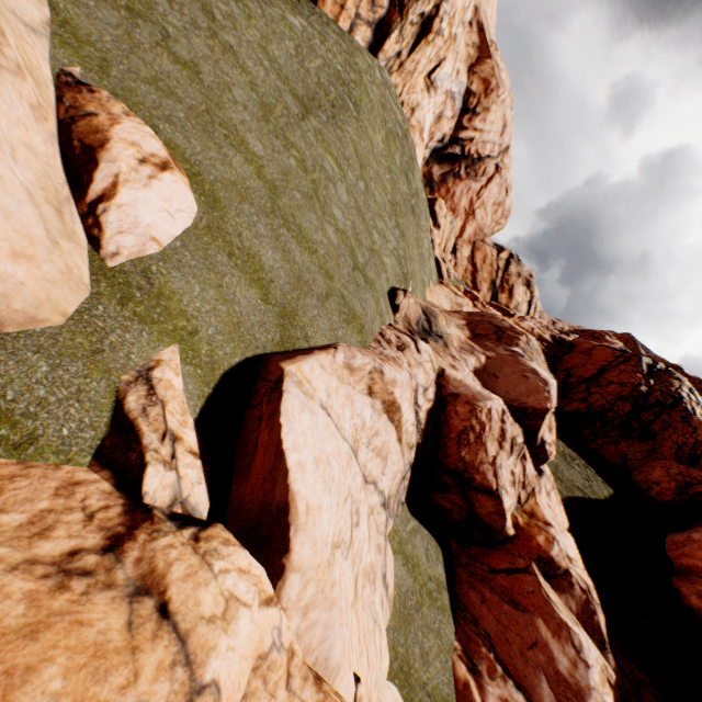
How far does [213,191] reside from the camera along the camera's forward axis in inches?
343

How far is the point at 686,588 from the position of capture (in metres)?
17.8

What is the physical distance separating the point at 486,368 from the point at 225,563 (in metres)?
16.2

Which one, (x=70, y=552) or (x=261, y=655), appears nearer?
(x=70, y=552)

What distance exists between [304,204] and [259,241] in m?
3.70

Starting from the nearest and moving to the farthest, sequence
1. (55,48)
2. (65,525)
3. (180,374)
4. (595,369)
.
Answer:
1. (65,525)
2. (180,374)
3. (55,48)
4. (595,369)

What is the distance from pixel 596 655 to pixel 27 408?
17.1 metres

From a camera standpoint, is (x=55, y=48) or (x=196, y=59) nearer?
(x=55, y=48)

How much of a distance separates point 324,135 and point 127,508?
16557 mm

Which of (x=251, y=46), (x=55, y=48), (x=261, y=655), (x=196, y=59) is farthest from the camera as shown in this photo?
(x=251, y=46)

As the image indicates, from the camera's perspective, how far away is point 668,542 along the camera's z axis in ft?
71.2

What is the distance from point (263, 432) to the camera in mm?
6523

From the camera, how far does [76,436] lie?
4.49 m

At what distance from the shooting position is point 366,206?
698 inches

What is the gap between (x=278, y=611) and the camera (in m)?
4.52

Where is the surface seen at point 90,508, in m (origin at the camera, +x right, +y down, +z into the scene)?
(-2.84, 1.72, 3.83)

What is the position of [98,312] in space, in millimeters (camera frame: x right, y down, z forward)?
(-3858, -594, 5355)

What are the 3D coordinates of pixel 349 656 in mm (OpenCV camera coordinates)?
(-30, 5501, 6320)

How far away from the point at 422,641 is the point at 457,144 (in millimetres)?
52017

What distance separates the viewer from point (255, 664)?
382 cm

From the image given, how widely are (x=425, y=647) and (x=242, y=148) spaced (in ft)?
51.8

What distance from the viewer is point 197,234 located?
7727 mm

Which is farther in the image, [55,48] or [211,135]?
[211,135]
